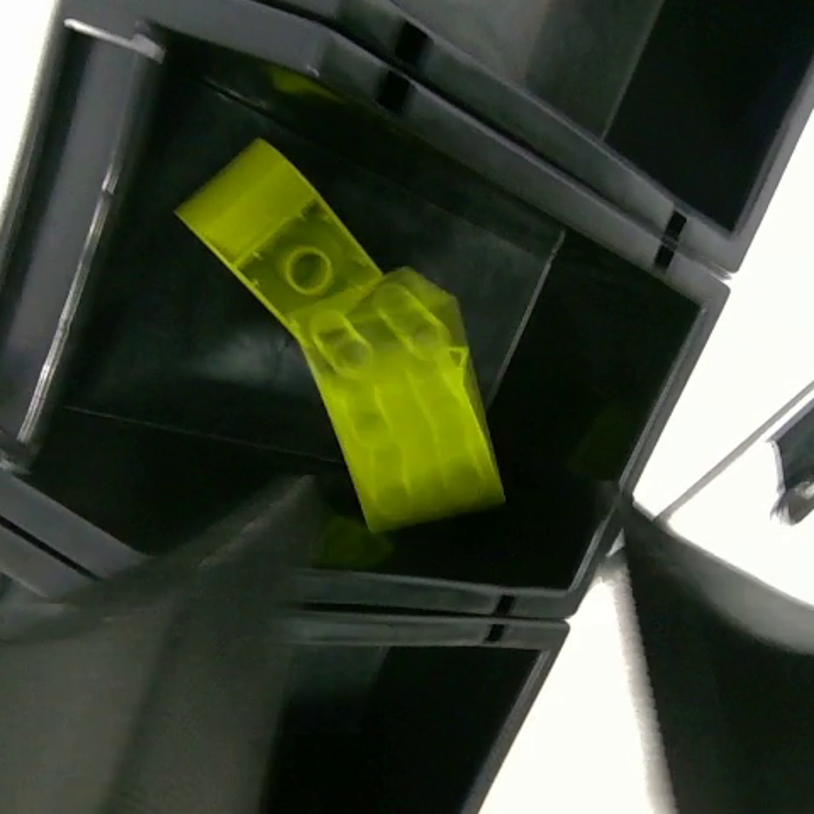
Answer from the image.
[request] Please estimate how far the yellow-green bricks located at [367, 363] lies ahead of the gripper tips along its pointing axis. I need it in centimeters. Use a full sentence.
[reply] Depth-wise, along the approach, the yellow-green bricks located at [367, 363] lies in front of the fingers by 4.0 centimeters.
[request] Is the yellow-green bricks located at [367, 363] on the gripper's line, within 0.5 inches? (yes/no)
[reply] No.
